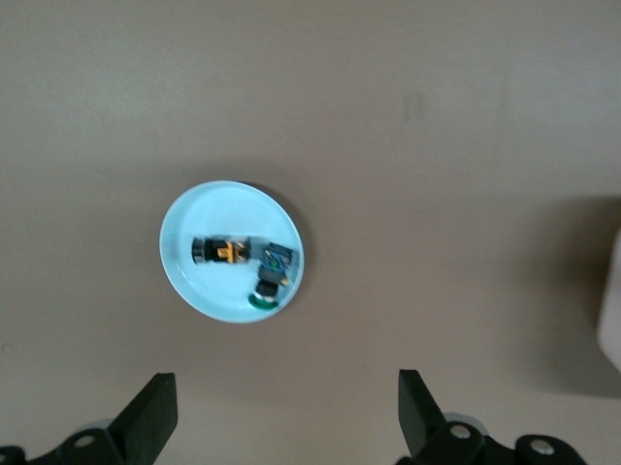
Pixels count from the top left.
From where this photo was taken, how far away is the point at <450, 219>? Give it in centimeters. approx. 43.5 cm
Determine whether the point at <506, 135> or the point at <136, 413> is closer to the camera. the point at <136, 413>
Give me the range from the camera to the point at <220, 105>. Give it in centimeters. approx. 43.4 cm
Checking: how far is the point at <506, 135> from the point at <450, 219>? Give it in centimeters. approx. 10.7 cm
